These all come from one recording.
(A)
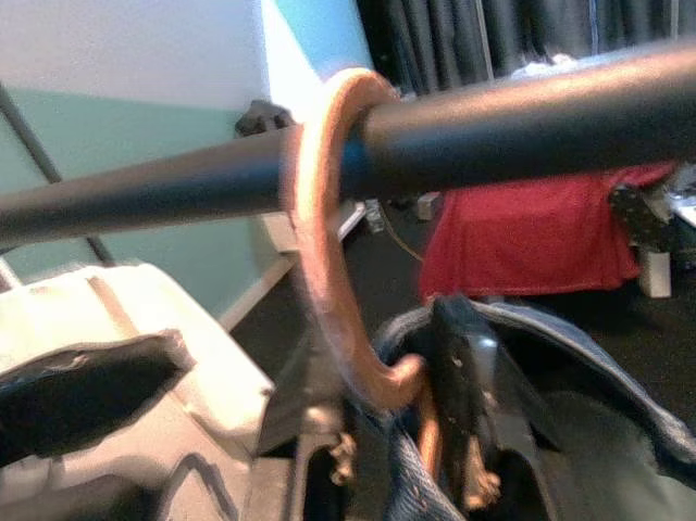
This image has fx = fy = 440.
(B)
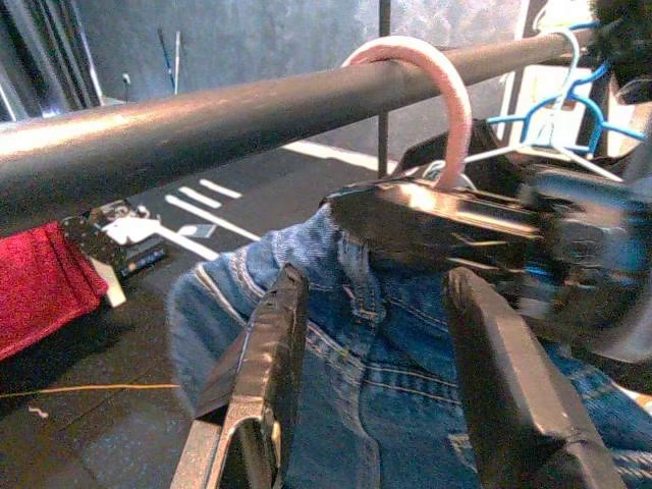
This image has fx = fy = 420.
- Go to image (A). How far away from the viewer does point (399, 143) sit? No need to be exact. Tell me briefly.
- Somewhere near 10 cm.
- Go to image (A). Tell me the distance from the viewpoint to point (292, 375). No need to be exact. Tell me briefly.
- Maybe 7 cm.
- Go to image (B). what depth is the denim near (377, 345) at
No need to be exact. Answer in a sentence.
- It's 21 cm away.
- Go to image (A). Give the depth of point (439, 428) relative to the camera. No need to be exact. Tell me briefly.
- Around 8 cm.
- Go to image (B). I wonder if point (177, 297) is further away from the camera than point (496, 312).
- Yes.
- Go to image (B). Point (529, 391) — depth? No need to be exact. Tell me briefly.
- Estimated at 6 cm.
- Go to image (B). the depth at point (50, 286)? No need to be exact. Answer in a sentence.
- Its depth is about 96 cm.
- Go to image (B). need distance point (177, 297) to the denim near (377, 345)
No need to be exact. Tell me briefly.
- Straight line: 13 cm.
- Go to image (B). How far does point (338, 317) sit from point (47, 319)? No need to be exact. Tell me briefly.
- About 101 cm, straight-line.
